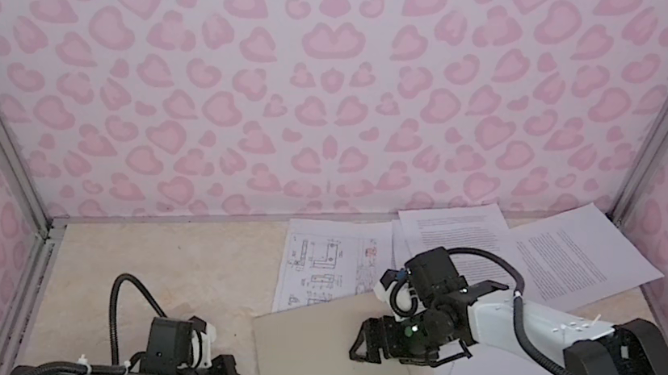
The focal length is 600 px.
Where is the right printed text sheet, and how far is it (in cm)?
(577, 256), 117.0 cm
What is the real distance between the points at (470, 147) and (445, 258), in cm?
40.4
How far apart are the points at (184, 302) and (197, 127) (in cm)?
32.2
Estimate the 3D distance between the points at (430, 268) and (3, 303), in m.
0.81
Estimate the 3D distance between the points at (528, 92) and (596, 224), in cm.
34.3
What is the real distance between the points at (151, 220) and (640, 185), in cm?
98.0
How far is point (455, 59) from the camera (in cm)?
100.7
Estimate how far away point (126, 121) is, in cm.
109.5
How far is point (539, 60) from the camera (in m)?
1.01
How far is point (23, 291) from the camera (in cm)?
117.6
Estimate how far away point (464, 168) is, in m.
1.18
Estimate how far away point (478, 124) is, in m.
1.10
